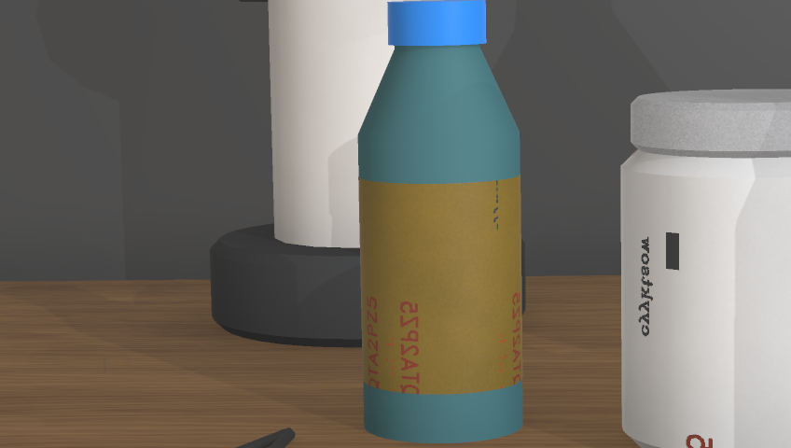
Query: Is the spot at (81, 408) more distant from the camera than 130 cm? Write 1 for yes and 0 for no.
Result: 0
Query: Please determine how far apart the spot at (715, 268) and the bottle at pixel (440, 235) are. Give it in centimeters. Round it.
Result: 9 cm
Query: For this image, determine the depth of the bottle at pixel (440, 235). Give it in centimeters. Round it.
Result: 58 cm
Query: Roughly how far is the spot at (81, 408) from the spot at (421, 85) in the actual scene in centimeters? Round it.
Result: 16 cm
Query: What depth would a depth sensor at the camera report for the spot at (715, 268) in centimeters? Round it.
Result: 54 cm
